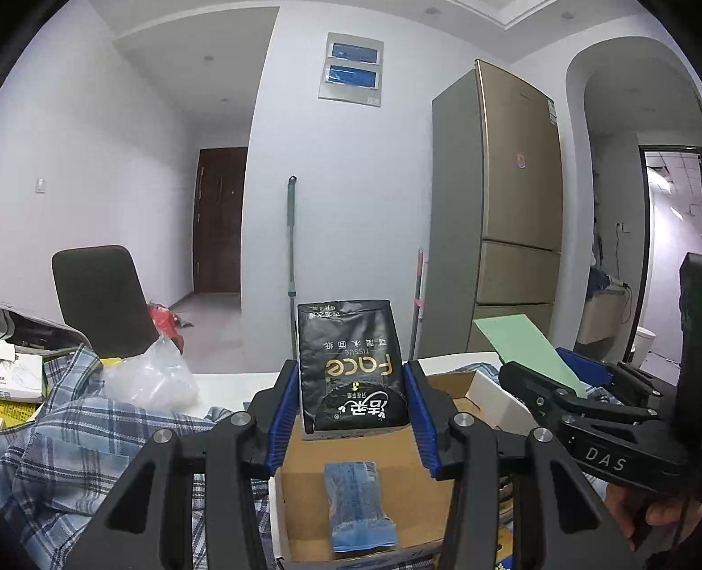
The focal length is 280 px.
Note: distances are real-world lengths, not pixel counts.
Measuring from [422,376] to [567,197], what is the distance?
1700 mm

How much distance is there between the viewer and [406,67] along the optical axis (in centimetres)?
119.9

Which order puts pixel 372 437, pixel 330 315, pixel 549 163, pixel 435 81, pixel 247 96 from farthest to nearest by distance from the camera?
pixel 247 96
pixel 435 81
pixel 549 163
pixel 372 437
pixel 330 315

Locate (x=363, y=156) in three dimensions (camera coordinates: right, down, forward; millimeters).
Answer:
(63, -642, 1265)

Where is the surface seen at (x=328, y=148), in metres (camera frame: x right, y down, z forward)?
(-0.108, -0.671, 1.224)

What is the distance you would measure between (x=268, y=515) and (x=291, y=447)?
0.08m

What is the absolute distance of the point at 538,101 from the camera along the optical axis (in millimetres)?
862

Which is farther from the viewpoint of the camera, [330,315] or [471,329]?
[471,329]

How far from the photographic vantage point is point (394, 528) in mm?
118

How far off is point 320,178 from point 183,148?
2780 mm

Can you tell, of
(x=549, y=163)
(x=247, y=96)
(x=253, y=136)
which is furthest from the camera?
(x=247, y=96)

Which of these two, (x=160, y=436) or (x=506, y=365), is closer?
(x=160, y=436)

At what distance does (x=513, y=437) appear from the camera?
67 mm

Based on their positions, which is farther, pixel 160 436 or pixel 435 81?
pixel 435 81

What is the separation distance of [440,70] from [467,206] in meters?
1.02

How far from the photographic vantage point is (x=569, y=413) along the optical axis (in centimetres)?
8.5

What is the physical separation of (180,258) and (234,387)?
137.21 inches

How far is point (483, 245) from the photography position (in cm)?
94.9

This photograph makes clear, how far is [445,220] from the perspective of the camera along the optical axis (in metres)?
1.23

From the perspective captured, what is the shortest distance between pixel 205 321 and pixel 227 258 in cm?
127.3

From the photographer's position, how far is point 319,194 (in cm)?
125.7

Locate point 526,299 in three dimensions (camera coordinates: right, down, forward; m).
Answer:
(0.764, 0.057, 1.018)

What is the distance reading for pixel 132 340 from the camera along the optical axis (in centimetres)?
62.6
